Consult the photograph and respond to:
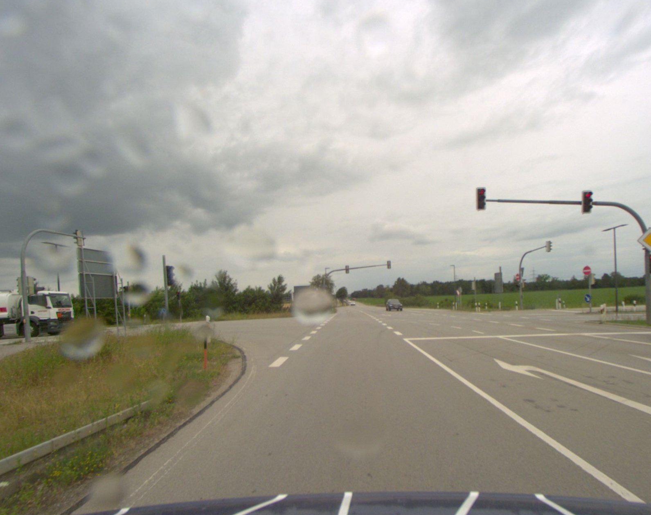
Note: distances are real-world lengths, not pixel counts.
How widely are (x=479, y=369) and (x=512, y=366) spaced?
2.92ft

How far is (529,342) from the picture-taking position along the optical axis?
12.2 m

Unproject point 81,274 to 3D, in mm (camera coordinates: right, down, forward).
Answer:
(-9534, 769, 15345)

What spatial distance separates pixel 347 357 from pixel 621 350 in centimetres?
772

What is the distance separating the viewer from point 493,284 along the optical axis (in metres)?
43.1

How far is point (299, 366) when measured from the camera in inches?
364

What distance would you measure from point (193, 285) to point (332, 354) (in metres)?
42.4

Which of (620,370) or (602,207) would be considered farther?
(602,207)

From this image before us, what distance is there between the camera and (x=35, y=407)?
5.65 m

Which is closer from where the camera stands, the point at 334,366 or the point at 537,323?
the point at 334,366

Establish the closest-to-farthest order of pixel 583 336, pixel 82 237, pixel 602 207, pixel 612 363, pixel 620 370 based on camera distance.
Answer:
pixel 620 370
pixel 612 363
pixel 583 336
pixel 602 207
pixel 82 237

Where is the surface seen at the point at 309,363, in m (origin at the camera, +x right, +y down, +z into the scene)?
(-0.40, 2.81, 9.59)

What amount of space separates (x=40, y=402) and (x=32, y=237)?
17673 mm

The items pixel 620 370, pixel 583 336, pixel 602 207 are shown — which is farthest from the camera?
pixel 602 207

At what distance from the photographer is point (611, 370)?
23.9 ft

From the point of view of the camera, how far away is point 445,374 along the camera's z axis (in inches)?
299

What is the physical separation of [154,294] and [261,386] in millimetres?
41869

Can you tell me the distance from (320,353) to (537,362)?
19.9 feet

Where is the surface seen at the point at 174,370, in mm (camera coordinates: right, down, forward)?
(-3605, 2745, 8944)

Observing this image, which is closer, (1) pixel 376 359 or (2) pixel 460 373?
(2) pixel 460 373

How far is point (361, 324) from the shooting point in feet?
78.1

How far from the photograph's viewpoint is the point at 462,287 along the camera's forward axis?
1850 inches

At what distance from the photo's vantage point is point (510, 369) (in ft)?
25.7
